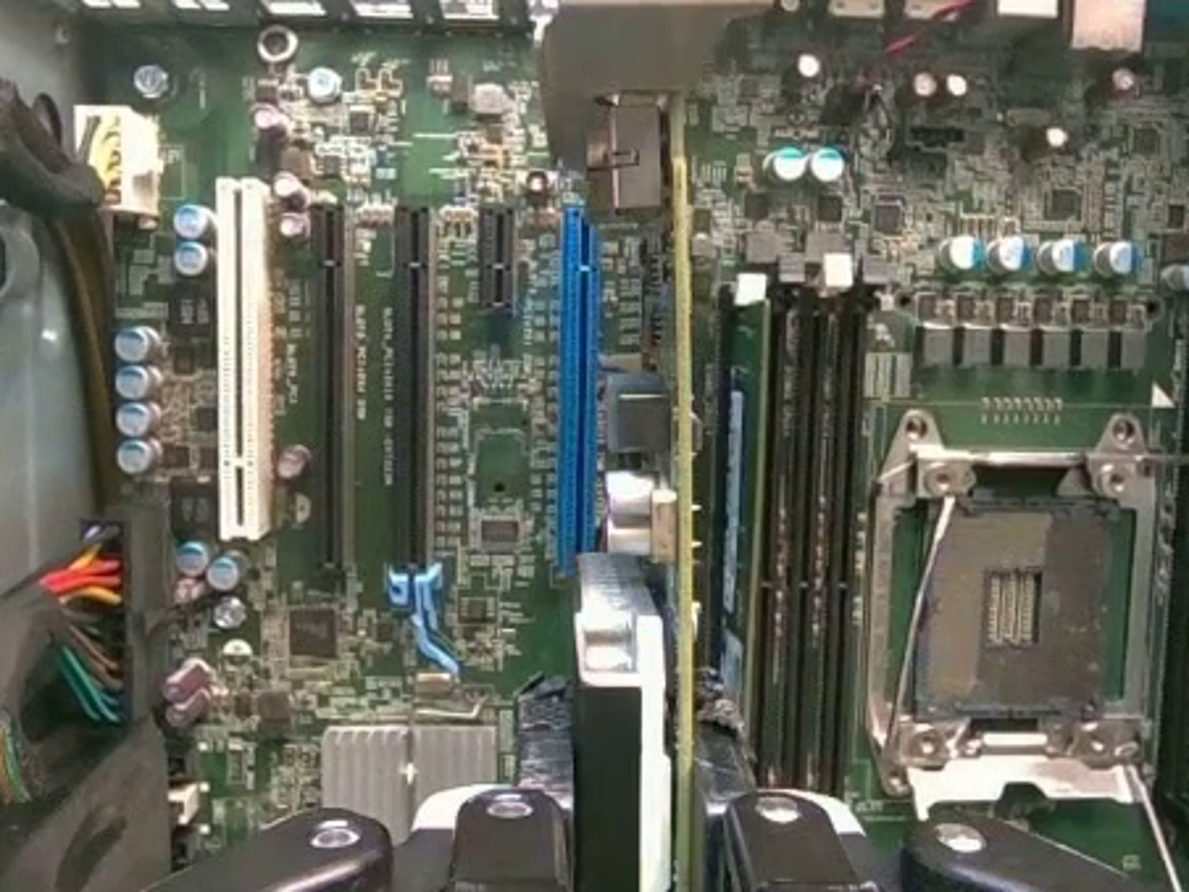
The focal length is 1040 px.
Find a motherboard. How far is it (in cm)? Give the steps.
Location: (993, 259)
Edges: (119, 425), (1163, 460)
Size in pixels = sqrt((1163 - 119)**2 + (460 - 425)**2) = 1045 px
Real size ~ 26.3 cm
Depth = focal length * real size / size in pixels = 1040 * 26.3 / 1045 = 26.2 cm
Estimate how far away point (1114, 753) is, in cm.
27.5
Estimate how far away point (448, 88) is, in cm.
25.5
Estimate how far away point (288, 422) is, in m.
0.260
